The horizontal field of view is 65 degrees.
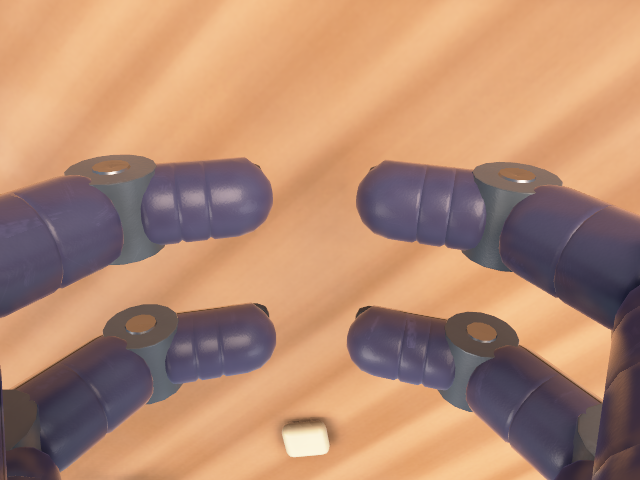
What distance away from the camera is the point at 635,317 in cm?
7.4

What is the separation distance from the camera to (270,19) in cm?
16.0

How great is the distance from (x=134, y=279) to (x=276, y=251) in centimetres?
6.1

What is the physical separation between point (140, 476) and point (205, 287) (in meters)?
0.131

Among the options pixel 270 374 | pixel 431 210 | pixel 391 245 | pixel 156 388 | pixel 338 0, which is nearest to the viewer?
pixel 431 210

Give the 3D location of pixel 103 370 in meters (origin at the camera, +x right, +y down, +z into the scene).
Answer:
(-0.051, 0.031, 0.119)

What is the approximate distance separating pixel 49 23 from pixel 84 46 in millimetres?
12

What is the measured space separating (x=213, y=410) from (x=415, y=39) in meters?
0.188

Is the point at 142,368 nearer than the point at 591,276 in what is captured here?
No

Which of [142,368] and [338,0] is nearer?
[142,368]

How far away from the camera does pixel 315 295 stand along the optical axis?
0.693 feet

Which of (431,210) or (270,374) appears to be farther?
(270,374)

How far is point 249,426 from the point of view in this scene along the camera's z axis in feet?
0.820

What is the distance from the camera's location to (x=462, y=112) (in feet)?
0.569

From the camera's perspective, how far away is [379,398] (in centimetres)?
24.0

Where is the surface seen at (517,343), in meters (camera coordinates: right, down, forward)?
(0.051, 0.027, 0.130)

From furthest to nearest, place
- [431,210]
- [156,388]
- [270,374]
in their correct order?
[270,374]
[156,388]
[431,210]

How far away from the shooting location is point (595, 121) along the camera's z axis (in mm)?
175

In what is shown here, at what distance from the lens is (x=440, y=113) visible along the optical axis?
0.570ft

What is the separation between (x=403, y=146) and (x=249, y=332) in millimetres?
88

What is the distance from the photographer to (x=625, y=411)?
0.058 m

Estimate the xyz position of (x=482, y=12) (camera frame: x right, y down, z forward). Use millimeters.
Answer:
(51, -71, 158)

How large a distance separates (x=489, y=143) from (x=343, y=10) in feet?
0.223
